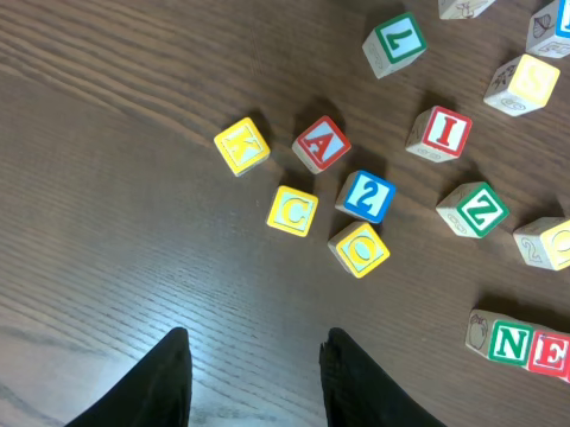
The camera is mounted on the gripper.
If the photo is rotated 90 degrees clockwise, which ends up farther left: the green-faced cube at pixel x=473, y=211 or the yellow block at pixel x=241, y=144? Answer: the green-faced cube
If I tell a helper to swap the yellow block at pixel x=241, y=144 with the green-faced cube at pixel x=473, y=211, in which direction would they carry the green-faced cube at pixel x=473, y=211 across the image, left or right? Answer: left
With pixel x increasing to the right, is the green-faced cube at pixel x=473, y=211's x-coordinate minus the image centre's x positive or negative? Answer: positive
